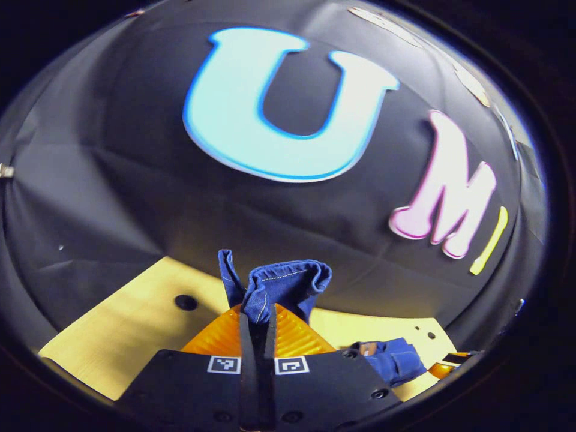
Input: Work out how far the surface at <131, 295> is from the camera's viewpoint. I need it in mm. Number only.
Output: 278
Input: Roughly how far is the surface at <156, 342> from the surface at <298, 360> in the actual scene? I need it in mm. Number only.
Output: 337
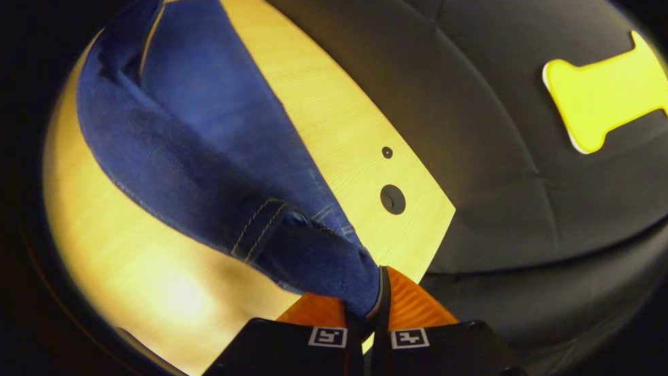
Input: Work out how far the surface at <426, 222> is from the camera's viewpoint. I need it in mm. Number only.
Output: 392
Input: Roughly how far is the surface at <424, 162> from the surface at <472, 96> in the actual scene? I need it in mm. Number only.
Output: 200
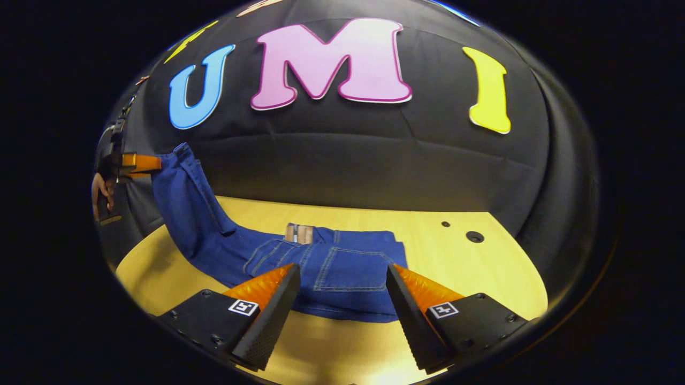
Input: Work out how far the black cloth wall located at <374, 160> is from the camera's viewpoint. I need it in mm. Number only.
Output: 423
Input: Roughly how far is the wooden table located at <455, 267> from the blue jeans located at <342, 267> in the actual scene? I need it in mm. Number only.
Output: 239
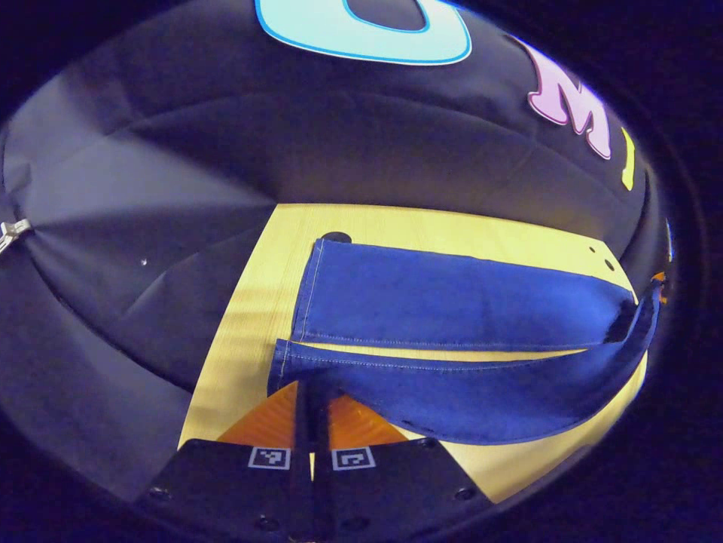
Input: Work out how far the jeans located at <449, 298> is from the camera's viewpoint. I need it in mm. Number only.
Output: 335
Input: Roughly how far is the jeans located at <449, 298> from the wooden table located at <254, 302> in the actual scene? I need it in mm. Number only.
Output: 281
